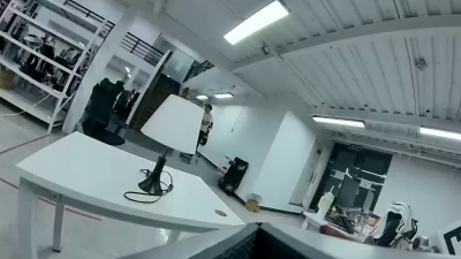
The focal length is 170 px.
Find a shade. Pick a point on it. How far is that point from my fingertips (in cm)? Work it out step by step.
Where the fingertips would meet: at (266, 220), depth ≈ 11.0 cm
Shade: at (174, 124), depth ≈ 55.8 cm
Ahead = object depth − fingertip depth = 55.8 − 11.0 = 44.8 cm
Right of the fingertips ≈ -28.1 cm
Down from the fingertips ≈ -10.7 cm
Total distance = √(ahead² + right² + down²) = √(44.8² + (-28.1)² + (-10.7)²) = 54.0 cm
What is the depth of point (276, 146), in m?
3.920
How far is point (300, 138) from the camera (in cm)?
435.0
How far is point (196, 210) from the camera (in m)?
0.664
